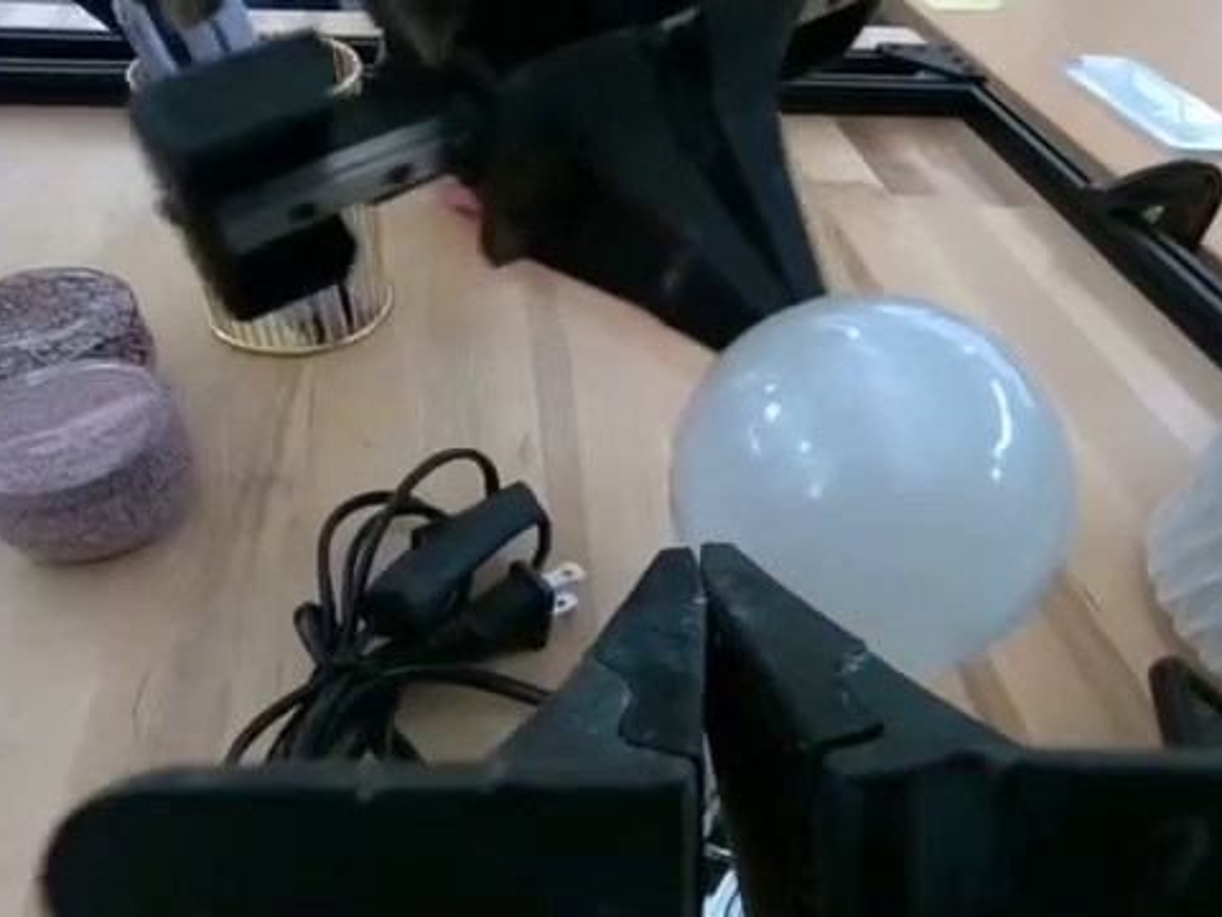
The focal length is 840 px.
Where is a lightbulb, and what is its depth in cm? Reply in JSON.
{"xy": [877, 459], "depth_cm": 11.6}
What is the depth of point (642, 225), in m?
0.163
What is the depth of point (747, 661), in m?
0.077
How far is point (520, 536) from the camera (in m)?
0.273
